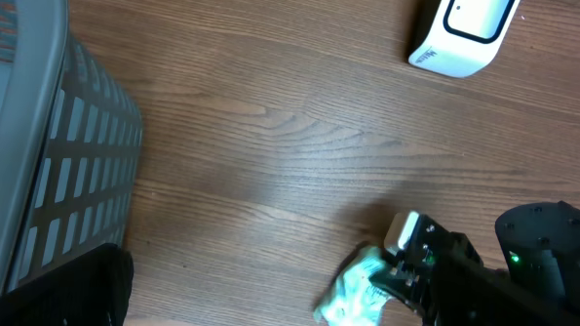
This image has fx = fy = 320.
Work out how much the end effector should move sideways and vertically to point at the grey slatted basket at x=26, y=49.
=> 10.5 cm to the left; 5.3 cm up
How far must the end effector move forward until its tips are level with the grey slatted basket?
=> 6.6 cm
